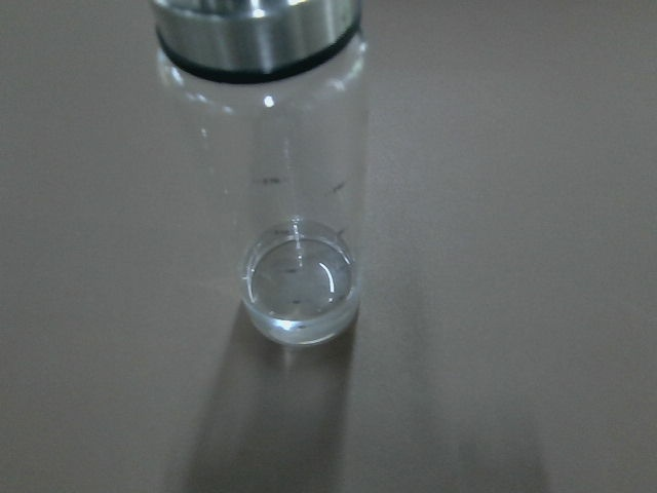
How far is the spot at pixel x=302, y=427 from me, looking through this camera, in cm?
About 20.8 centimetres.
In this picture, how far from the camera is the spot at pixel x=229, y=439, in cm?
Depth: 20.6 centimetres.
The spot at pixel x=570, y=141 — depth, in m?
Its depth is about 0.300 metres.
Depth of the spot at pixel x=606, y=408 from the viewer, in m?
I'd estimate 0.210 metres.
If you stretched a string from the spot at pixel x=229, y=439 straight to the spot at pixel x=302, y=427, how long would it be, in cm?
The distance is about 3.2 centimetres.
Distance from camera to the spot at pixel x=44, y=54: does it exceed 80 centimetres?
nope
